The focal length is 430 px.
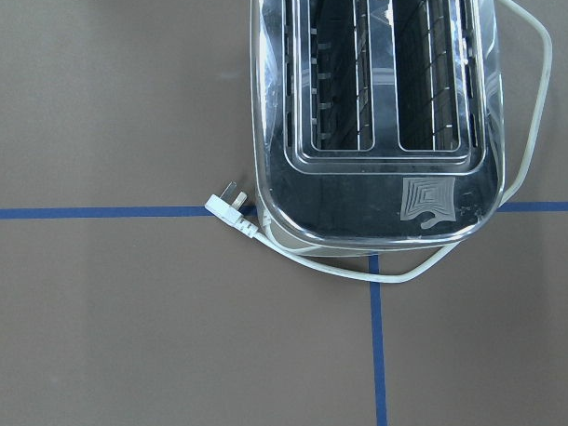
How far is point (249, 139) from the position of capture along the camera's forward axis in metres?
0.44

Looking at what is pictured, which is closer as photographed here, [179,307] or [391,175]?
[391,175]

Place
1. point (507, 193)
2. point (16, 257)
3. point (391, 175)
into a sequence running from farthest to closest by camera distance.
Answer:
1. point (507, 193)
2. point (16, 257)
3. point (391, 175)

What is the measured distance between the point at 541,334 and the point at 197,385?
1.112ft

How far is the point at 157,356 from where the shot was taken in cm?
40.6

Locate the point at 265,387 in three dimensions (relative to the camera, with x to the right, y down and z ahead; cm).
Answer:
(-1.7, 16.4, 40.7)

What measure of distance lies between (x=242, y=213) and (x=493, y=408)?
0.31 meters

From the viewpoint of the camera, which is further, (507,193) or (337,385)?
(507,193)

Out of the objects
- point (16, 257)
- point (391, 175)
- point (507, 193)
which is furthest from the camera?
point (507, 193)

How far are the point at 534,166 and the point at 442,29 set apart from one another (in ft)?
0.80

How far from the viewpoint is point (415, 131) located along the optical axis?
0.32 meters

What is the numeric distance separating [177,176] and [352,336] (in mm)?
232

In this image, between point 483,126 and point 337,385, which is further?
point 337,385

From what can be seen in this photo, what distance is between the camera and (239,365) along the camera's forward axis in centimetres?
40.9

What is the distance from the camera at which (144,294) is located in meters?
0.41

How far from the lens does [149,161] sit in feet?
1.41

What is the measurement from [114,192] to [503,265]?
394 mm

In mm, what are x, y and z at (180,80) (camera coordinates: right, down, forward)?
(-107, -136, 443)

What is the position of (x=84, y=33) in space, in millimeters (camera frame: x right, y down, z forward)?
(-206, -185, 444)

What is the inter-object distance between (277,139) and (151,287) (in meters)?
0.23

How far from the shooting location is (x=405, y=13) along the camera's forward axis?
1.109ft

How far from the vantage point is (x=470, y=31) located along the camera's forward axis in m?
0.27

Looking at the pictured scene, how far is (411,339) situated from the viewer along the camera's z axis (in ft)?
1.38
